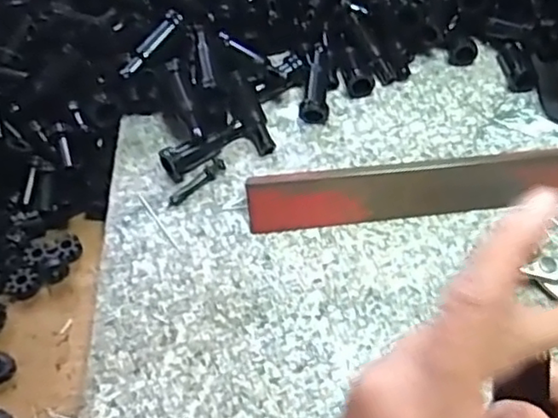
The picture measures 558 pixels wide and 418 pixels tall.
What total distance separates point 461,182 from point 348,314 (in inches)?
5.09

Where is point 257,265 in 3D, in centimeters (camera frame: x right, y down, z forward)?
(-1.3, 3.9, 45.5)

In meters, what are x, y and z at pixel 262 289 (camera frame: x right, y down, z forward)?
(-0.009, 0.054, 0.444)

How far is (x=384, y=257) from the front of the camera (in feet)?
1.478

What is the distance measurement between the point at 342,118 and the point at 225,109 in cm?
9.4

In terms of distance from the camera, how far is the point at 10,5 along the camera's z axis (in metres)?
0.526

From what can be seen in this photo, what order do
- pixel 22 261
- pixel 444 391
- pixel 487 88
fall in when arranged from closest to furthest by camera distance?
pixel 444 391 → pixel 22 261 → pixel 487 88

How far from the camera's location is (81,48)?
0.525 metres

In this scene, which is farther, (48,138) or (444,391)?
(48,138)

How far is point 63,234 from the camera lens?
0.506m

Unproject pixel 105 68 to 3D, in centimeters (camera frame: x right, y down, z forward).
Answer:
(-13.2, -10.9, 52.3)

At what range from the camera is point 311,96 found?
515mm

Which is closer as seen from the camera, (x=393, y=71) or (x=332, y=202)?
(x=332, y=202)

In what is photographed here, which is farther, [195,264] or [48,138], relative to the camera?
[48,138]

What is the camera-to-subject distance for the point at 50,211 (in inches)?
19.58

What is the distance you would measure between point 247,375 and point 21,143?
246 mm

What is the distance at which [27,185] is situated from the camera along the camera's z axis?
0.516 metres

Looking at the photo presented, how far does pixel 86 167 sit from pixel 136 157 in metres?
0.037

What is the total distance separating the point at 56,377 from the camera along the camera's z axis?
0.447 m

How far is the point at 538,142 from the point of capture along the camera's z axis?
0.505 meters

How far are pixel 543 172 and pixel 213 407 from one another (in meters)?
0.284

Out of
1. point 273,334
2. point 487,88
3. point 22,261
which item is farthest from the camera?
point 487,88

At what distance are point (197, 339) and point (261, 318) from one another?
4.3 cm
